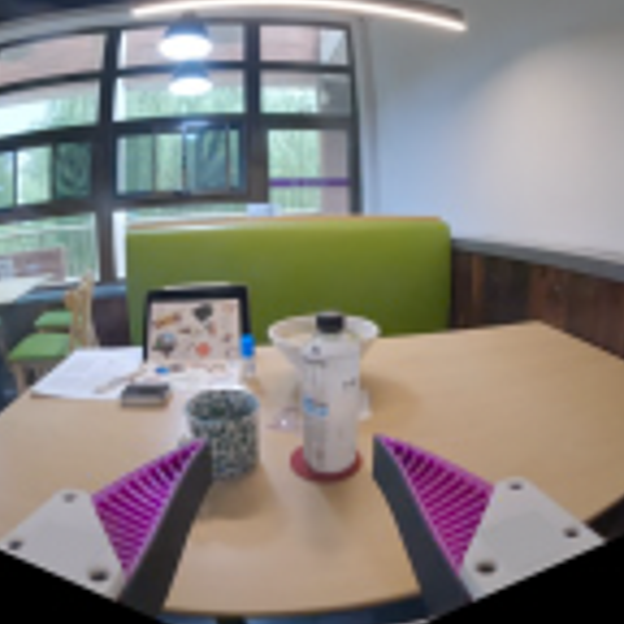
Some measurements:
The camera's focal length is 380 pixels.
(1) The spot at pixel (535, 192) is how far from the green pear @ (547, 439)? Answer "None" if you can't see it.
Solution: None
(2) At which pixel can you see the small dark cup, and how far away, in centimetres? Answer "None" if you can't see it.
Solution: (227, 431), 40.1 centimetres
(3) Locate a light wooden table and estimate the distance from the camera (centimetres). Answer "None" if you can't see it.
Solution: (548, 400), 56.3 centimetres
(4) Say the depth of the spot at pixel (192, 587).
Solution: 25.0 centimetres
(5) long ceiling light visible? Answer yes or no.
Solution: Yes
